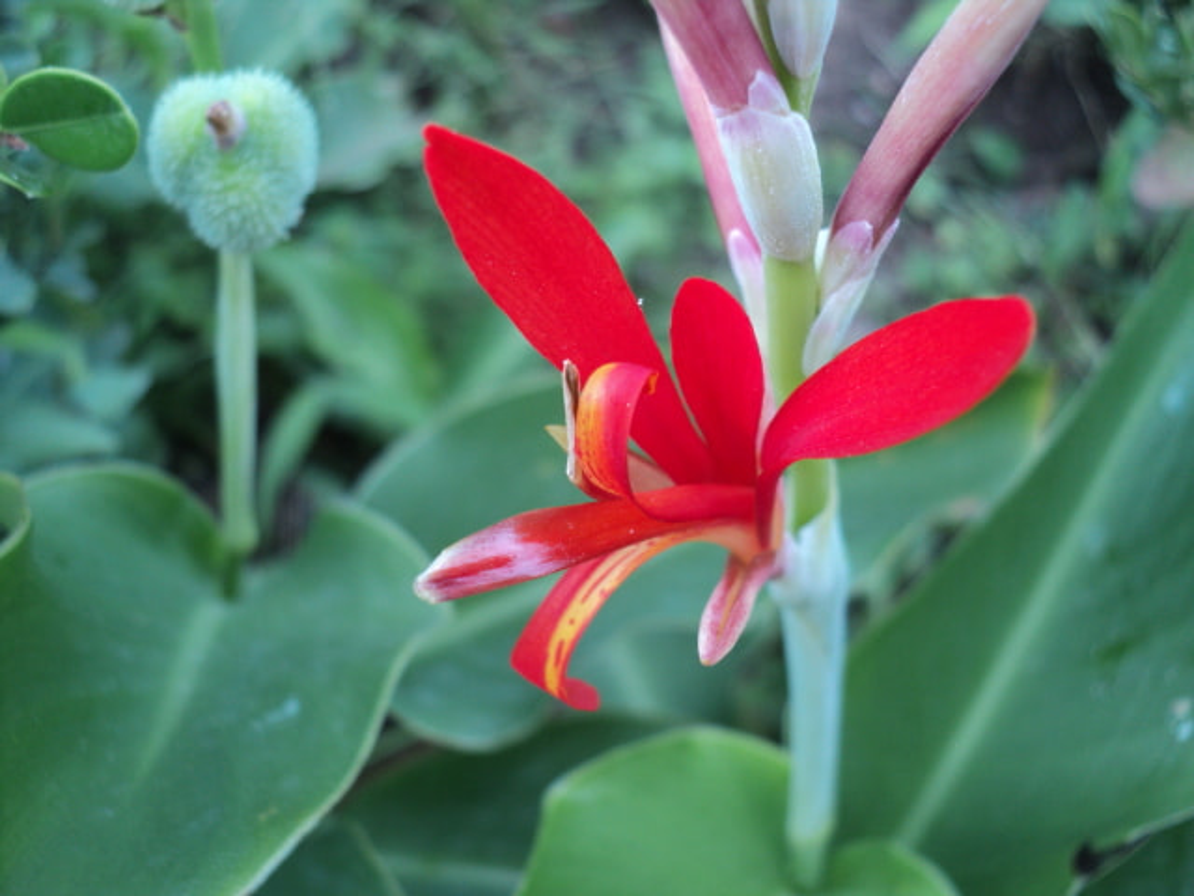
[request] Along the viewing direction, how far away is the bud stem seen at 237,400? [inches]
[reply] About 11.2 in
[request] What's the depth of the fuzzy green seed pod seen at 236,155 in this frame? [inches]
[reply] About 9.8 in
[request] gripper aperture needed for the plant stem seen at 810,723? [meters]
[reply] About 0.008 m
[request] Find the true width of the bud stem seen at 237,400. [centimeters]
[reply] About 0.6 cm
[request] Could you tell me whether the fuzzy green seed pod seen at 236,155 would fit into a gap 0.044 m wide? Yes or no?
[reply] Yes
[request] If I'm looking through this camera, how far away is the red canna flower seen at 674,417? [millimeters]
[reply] About 212 mm
